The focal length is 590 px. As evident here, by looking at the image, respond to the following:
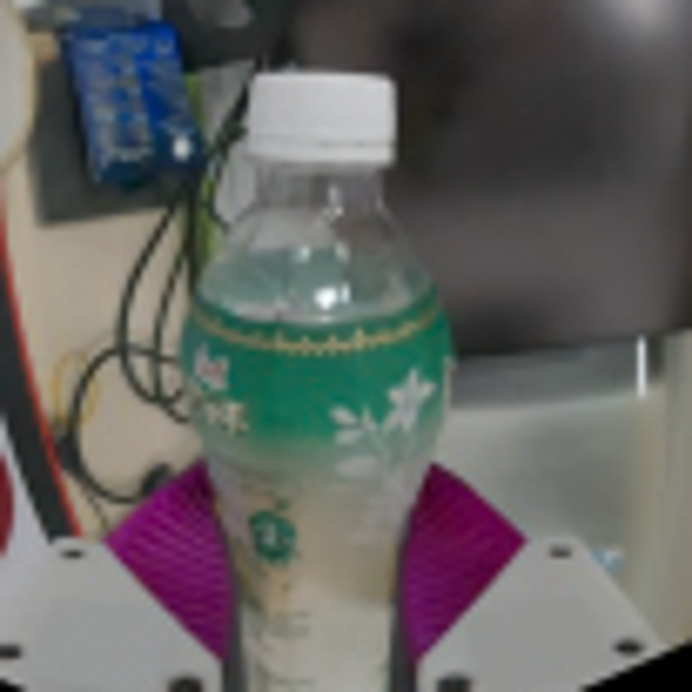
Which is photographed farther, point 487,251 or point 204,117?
point 204,117

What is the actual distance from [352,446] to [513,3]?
29.6 cm

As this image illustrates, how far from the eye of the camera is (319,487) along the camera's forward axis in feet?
0.341

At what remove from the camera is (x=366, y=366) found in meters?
0.095

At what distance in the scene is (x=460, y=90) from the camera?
0.322 metres

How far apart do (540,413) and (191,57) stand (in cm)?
41.7

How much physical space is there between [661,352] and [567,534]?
196 millimetres

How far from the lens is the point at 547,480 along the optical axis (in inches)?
20.38

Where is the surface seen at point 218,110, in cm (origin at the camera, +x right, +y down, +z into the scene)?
(-10.7, -19.5, 45.6)

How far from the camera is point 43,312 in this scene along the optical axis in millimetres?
314

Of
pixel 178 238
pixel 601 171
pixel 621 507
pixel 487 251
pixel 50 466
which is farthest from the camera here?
pixel 621 507

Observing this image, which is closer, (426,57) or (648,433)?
(426,57)

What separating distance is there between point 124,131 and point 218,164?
13.1cm

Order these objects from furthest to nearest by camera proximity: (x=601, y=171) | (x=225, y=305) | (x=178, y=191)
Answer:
1. (x=178, y=191)
2. (x=601, y=171)
3. (x=225, y=305)

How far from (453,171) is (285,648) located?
29.5cm

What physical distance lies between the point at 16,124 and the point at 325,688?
213mm

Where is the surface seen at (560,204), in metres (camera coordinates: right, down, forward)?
(0.139, -0.085, 0.351)

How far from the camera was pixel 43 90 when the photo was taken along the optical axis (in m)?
0.297

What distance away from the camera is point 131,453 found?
39.5 cm

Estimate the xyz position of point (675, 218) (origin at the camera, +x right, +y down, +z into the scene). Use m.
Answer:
(0.221, -0.073, 0.341)

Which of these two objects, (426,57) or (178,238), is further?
(178,238)

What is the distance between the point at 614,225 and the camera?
0.352m

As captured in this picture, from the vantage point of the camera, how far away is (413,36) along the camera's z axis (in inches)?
12.12
